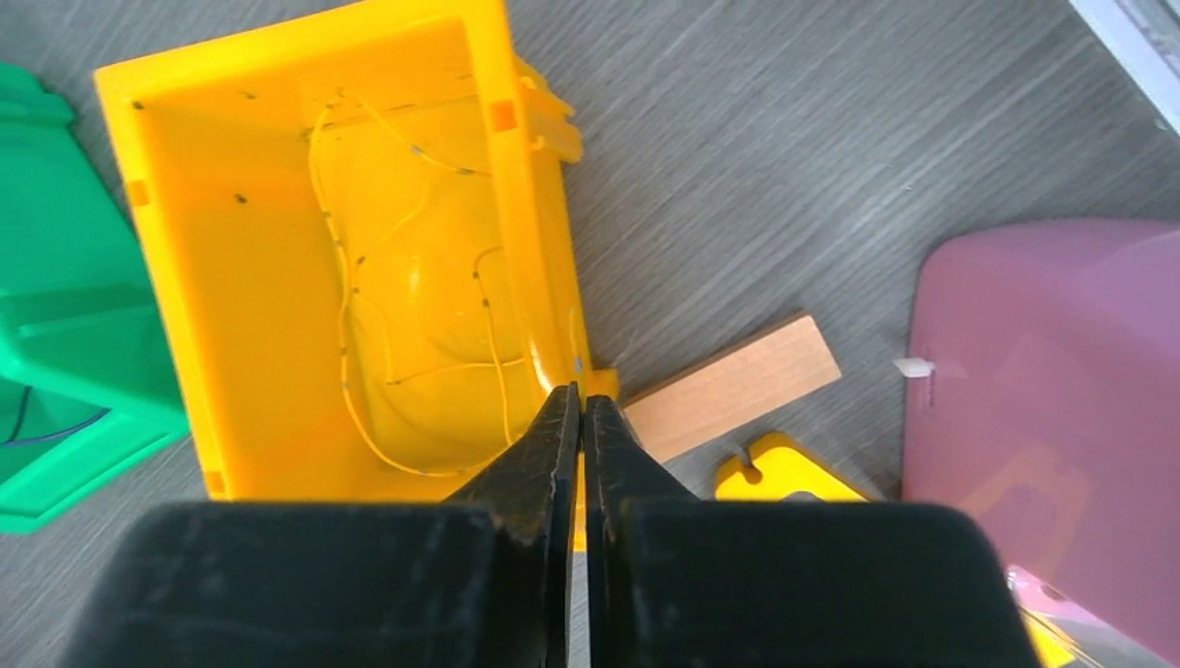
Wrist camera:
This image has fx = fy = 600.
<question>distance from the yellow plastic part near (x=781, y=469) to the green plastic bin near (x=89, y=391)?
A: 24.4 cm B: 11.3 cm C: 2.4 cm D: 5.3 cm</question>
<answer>A</answer>
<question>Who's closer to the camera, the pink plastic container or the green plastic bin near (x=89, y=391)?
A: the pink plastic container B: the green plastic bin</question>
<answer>A</answer>
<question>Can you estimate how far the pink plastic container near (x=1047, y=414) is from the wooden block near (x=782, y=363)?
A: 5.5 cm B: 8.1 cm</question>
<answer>B</answer>
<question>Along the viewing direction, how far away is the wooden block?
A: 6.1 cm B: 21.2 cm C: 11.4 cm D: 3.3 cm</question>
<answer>B</answer>
